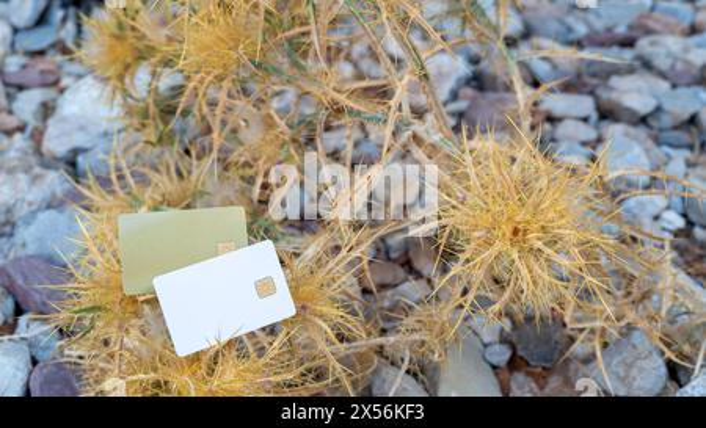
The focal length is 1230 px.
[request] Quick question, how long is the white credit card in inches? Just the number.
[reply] 3.2
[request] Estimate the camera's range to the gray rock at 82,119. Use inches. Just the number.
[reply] 45.9
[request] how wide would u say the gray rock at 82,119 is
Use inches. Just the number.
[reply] 2.5
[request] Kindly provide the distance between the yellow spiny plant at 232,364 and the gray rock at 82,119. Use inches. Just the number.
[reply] 17.7
